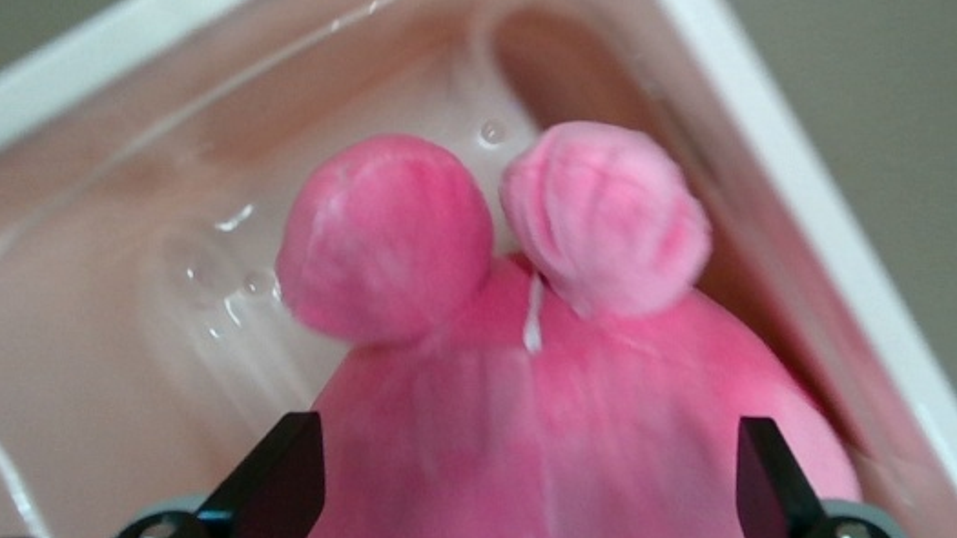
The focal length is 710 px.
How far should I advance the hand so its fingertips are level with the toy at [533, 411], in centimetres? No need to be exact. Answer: 2
